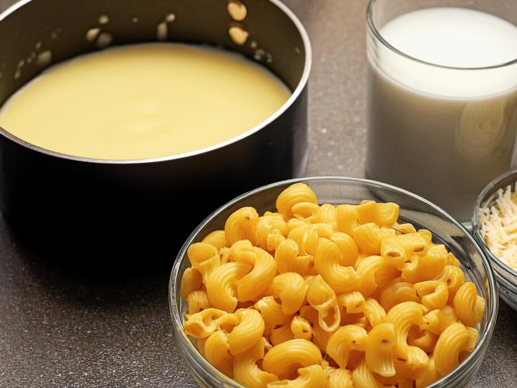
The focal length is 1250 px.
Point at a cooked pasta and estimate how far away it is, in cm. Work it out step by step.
Location: (330, 301)
Endpoints: (181, 283), (480, 320)
Size in pixels = √((480 − 181)² + (320 − 283)²) = 301 px
Real size ≈ 13.8 cm
Depth = focal length × real size ÷ size in pixels = 1250 × 13.8 ÷ 301 = 57.3 cm
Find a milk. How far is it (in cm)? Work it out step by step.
Location: (447, 103)
Endpoints: (426, 197), (467, 9)
Size in pixels = √((467 − 426)² + (197 − 9)²) = 192 px
Real size ≈ 10.5 cm
Depth = focal length × real size ÷ size in pixels = 1250 × 10.5 ÷ 192 = 68.4 cm
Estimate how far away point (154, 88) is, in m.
0.738
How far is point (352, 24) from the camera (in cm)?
86.7
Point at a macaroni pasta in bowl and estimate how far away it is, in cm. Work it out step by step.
Location: (322, 311)
Endpoints: (169, 303), (493, 322)
Size in pixels = √((493 − 169)² + (322 − 303)²) = 325 px
Real size ≈ 14.8 cm
Depth = focal length × real size ÷ size in pixels = 1250 × 14.8 ÷ 325 = 56.9 cm
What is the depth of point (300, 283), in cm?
56.8
